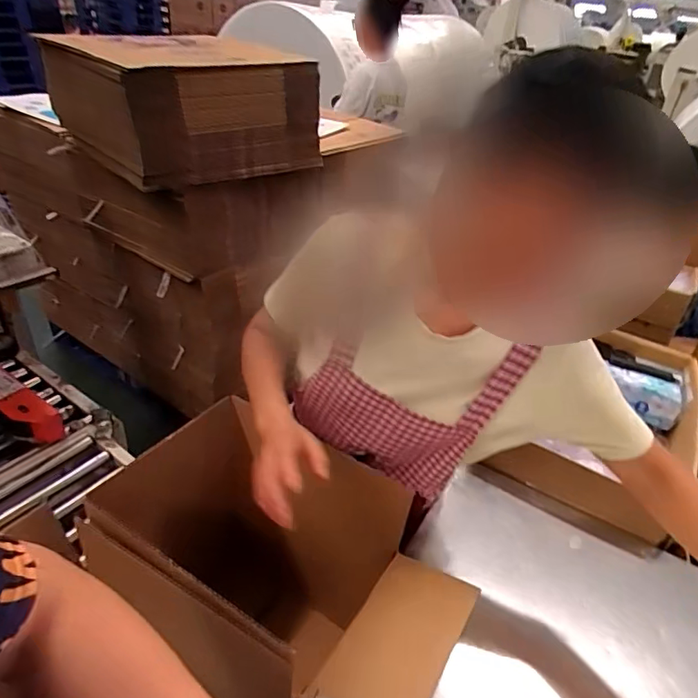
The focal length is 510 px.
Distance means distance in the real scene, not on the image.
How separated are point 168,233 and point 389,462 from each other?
108.7cm

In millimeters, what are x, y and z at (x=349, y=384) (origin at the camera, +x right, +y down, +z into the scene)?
(0, 48, 690)

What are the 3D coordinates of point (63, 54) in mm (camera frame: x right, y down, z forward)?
(-728, -751, 1303)

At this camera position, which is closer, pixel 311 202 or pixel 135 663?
pixel 135 663

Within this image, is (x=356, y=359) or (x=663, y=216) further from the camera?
(x=356, y=359)

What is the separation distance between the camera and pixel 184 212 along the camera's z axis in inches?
56.73

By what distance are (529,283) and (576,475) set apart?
54.9cm

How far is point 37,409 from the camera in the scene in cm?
134.2

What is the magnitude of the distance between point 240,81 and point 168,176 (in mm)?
310

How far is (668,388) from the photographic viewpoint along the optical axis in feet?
3.859

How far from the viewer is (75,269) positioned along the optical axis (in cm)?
205.9

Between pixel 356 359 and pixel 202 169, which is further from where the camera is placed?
pixel 202 169

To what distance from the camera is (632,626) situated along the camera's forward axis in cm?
77.1

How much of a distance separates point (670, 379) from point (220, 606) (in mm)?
1113

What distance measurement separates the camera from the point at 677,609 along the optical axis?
0.796m

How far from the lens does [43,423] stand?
1.331 m

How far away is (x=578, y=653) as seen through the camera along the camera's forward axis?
2.370 ft

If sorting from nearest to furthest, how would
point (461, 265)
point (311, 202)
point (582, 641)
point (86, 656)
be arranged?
point (86, 656) → point (461, 265) → point (582, 641) → point (311, 202)

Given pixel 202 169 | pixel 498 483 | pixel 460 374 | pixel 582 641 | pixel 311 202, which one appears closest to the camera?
pixel 460 374

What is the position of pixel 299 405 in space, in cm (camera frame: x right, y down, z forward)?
(-7.6, 8.6, 78.4)

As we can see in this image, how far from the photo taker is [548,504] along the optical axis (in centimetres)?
95.8

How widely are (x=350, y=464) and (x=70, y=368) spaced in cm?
211.2

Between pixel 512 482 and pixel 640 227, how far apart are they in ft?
2.159
